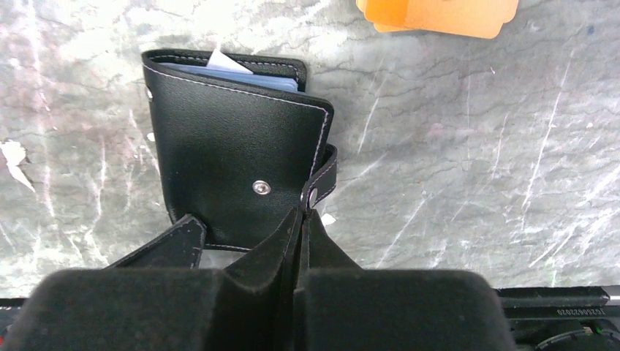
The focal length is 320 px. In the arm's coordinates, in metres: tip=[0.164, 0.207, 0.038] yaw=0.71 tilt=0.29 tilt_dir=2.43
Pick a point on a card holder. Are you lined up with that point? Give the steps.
Card holder: at (242, 131)
Where the gripper would land: (305, 195)
Gap right in the picture ≈ -0.028 m
Gap up in the picture ≈ 0.036 m
Picture right, in the arm's axes = (cos(yaw), sin(yaw)) = (cos(0.71), sin(0.71)) = (0.758, 0.652)
Picture up, in the arm's axes = (-sin(yaw), cos(yaw)) = (-0.652, 0.758)
Move = gap right × picture right + gap up × picture up = -0.028 × (0.758, 0.652) + 0.036 × (-0.652, 0.758) = (-0.045, 0.009) m
Goal = tip + move = (0.164, 0.207) + (-0.045, 0.009) = (0.119, 0.216) m
Length of the move = √((-0.045)² + 0.009²) = 0.046 m
Lined up (within 0.02 m)? 0.046 ≥ 0.02, so no
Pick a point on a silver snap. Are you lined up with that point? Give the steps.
Silver snap: at (261, 188)
Where the gripper would land: (305, 195)
Gap right in the picture ≈ -0.022 m
Gap up in the picture ≈ 0.003 m
Picture right, in the arm's axes = (cos(yaw), sin(yaw)) = (cos(0.71), sin(0.71)) = (0.758, 0.652)
Picture up, in the arm's axes = (-sin(yaw), cos(yaw)) = (-0.652, 0.758)
Move = gap right × picture right + gap up × picture up = -0.022 × (0.758, 0.652) + 0.003 × (-0.652, 0.758) = (-0.019, -0.012) m
Goal = tip + move = (0.164, 0.207) + (-0.019, -0.012) = (0.145, 0.195) m
Length of the move = √((-0.019)² + (-0.012)²) = 0.022 m
Lined up (within 0.02 m)? 0.022 ≥ 0.02, so no
